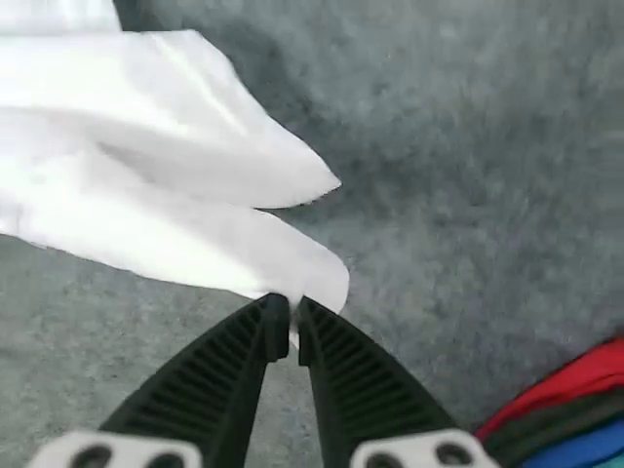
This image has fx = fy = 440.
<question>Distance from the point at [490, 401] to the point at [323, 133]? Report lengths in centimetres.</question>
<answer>That's roughly 18.8 cm.</answer>
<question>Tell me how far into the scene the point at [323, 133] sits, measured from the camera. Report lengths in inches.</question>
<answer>About 8.8 in.</answer>
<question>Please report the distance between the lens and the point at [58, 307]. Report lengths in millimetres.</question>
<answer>I'd estimate 237 mm.</answer>
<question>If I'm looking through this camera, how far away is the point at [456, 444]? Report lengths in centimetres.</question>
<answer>About 7.5 cm.</answer>
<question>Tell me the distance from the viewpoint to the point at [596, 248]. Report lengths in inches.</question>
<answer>Depth: 9.7 in.</answer>
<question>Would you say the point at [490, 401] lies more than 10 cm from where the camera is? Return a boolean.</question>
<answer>true</answer>
